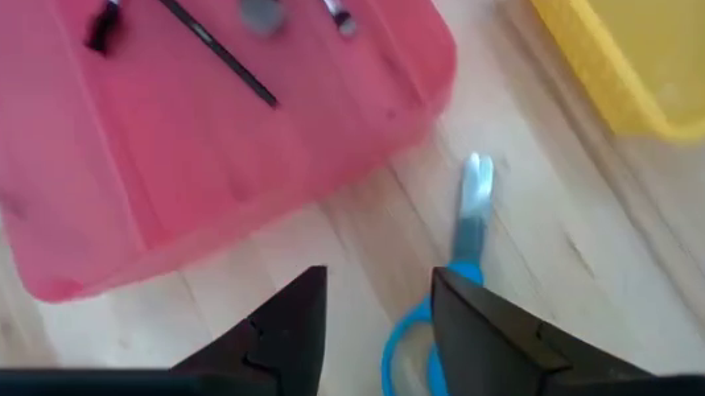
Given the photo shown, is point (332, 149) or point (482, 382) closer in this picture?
point (482, 382)

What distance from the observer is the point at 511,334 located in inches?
2.69

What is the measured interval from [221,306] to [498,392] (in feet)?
0.576

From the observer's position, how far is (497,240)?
0.638ft

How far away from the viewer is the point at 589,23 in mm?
143

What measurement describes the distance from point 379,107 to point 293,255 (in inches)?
3.30

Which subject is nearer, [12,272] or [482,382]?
[482,382]

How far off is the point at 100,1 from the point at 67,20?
0.025 metres

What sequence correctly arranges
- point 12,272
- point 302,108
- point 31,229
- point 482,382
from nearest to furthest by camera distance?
point 482,382 < point 31,229 < point 302,108 < point 12,272

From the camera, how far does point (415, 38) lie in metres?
0.210

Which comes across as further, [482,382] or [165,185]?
[165,185]

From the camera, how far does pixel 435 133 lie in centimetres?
20.6

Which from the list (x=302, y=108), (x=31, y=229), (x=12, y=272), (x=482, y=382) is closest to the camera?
(x=482, y=382)

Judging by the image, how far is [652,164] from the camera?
0.186 meters

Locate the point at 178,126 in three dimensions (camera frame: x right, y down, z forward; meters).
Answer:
(-0.095, -0.039, 0.233)

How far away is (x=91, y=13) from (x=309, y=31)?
0.139 m

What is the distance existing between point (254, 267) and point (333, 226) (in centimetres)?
4.6

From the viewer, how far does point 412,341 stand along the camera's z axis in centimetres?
19.6

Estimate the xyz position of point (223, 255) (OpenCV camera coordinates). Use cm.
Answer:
(-6.7, 3.0, 22.0)

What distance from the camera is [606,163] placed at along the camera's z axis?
0.621ft

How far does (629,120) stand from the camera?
0.157 meters

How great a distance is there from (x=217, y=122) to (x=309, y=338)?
175mm

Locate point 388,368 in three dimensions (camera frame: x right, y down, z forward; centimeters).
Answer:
(1.7, 7.9, 19.5)
